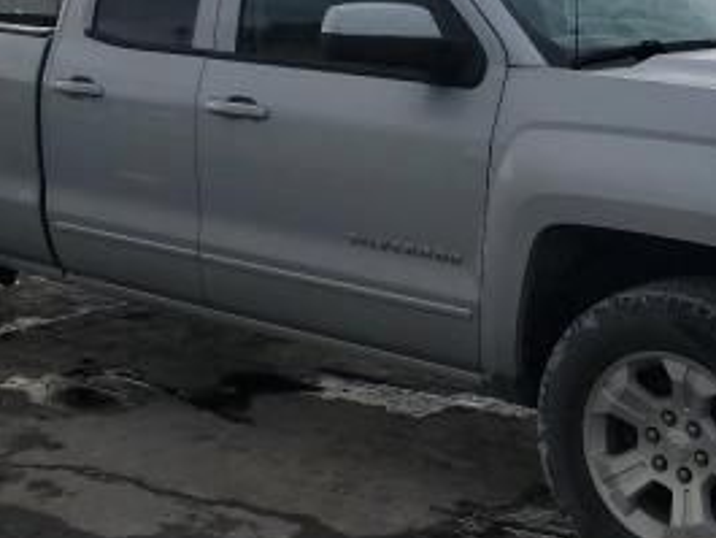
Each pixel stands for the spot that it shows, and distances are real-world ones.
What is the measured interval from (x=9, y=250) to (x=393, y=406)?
5.36 ft

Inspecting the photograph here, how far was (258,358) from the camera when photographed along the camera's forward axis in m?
6.41

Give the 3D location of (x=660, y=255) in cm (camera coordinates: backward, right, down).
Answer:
(-387, 84, -4)

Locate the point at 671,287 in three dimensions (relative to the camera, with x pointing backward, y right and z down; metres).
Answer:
(-3.68, 0.82, 0.05)

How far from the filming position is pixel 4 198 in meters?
5.69

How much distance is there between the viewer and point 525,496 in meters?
4.65

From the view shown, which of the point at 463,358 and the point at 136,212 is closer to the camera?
the point at 463,358

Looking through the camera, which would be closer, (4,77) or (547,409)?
(547,409)

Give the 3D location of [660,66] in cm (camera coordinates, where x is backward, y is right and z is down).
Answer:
(-389, 84, -57)

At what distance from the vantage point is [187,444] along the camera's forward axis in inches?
208

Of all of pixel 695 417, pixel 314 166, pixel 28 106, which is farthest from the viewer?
pixel 28 106

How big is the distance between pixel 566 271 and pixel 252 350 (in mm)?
2748

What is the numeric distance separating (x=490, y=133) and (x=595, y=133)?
363mm

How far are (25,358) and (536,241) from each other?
3268 millimetres

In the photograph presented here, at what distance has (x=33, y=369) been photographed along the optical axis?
6.33 meters

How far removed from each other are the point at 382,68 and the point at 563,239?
33.4 inches

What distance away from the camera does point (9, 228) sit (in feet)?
18.7

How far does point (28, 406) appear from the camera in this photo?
227 inches

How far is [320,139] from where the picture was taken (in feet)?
14.6

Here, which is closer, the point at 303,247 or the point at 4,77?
the point at 303,247

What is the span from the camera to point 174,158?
16.3 ft

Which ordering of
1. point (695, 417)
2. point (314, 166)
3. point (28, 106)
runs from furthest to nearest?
1. point (28, 106)
2. point (314, 166)
3. point (695, 417)

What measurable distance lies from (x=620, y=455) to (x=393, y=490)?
3.55ft
